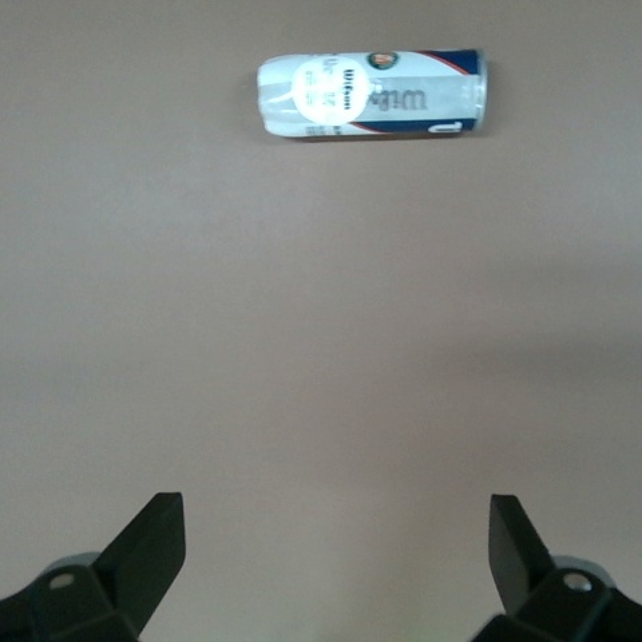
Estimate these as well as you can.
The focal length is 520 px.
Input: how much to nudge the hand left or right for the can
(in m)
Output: 0.019 m right
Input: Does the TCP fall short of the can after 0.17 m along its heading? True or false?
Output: true
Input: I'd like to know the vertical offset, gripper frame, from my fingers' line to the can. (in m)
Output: 0.249 m up
